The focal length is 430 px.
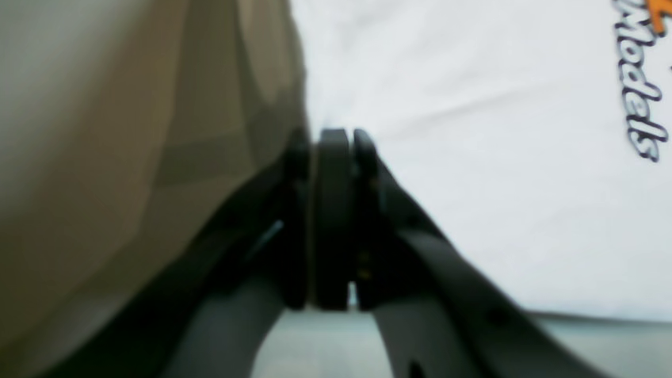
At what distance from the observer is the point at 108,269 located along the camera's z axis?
0.443 feet

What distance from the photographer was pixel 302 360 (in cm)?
15.4

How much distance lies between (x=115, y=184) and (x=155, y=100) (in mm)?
32

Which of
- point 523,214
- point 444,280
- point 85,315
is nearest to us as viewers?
point 444,280

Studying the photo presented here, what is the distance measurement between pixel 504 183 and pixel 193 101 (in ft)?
0.423

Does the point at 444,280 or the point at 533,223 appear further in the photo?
the point at 533,223

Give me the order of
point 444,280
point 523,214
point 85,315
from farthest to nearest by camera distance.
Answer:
point 523,214 > point 85,315 > point 444,280

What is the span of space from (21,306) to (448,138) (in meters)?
0.158

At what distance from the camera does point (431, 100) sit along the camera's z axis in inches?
6.88

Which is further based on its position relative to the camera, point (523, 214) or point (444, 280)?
point (523, 214)

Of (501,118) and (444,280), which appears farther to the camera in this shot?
(501,118)

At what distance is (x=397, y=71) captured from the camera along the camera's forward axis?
0.170 meters

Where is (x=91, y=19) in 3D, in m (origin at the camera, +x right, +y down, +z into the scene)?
(-0.083, -0.058, 0.143)

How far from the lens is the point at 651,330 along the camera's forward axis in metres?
0.205

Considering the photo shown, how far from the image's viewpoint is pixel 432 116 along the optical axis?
0.174 m

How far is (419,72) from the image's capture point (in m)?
0.174

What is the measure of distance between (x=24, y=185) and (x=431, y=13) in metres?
0.163

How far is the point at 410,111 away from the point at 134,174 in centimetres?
10.4

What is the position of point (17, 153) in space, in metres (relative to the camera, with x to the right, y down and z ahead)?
(-0.099, -0.011, 0.130)

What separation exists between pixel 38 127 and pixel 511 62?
18.7 cm

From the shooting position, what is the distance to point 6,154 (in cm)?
12.9

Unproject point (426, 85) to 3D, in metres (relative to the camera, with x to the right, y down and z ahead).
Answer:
(0.037, -0.042, 0.175)

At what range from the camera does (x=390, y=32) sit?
0.563 feet
